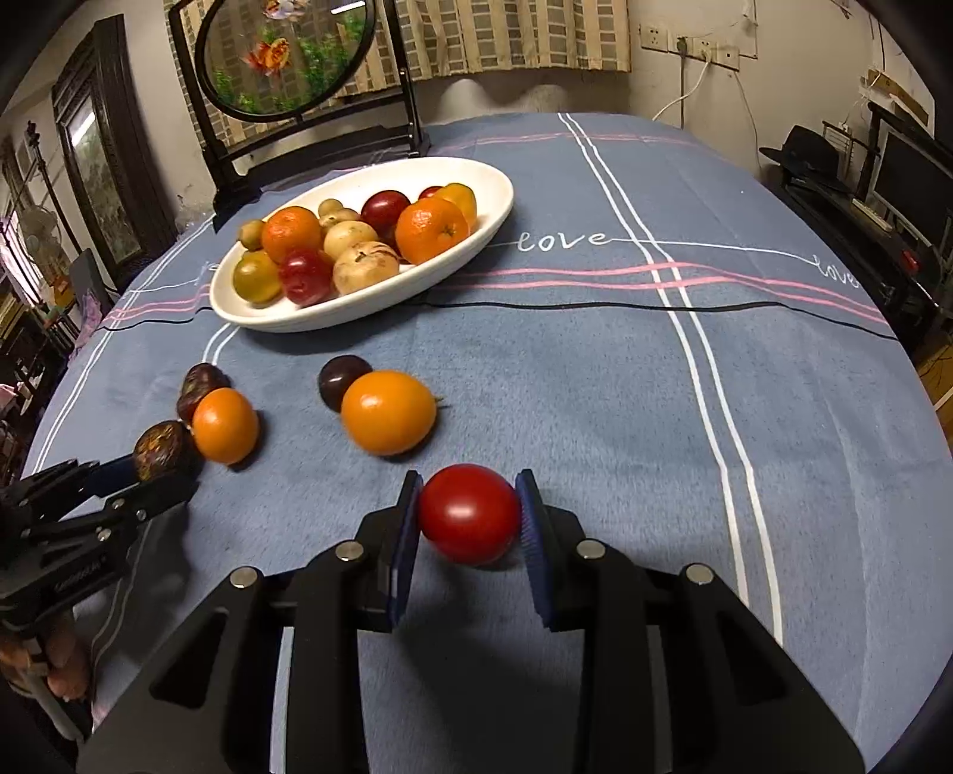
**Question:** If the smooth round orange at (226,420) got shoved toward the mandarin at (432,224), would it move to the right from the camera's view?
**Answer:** Yes.

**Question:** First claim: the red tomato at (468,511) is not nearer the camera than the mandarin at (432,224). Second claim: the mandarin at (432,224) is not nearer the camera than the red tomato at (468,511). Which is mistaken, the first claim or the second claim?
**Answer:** The first claim.

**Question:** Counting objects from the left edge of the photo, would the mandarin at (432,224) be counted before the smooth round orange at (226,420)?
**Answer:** No.

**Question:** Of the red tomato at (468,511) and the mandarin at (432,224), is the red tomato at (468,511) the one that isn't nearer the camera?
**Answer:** No.

